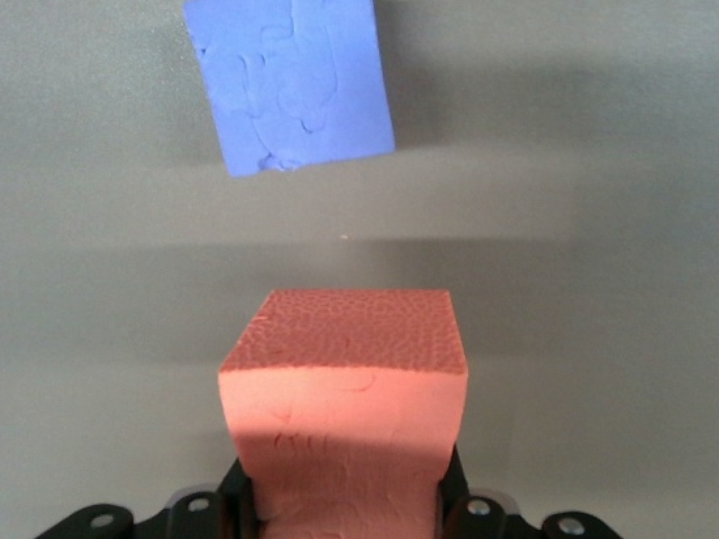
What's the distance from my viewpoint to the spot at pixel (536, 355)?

0.274 metres.

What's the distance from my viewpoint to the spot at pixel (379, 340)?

0.135 metres.

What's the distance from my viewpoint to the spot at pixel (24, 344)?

0.285 metres.

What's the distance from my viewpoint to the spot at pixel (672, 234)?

0.247 metres.

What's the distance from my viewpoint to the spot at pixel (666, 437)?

0.290 metres.

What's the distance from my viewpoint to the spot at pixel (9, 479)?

0.321 metres.

